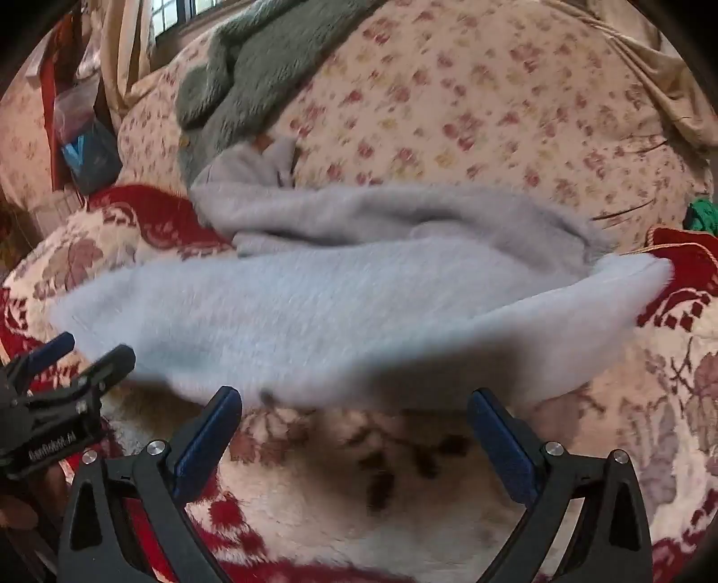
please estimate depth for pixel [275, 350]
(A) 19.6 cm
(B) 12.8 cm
A
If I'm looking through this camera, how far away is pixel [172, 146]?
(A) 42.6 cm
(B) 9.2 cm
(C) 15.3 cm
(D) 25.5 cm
A
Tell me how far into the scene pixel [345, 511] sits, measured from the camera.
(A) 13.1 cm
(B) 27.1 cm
A
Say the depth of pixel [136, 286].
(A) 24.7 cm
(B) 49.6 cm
A
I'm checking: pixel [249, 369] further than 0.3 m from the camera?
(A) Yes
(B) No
B
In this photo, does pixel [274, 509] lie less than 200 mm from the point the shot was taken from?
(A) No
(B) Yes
B
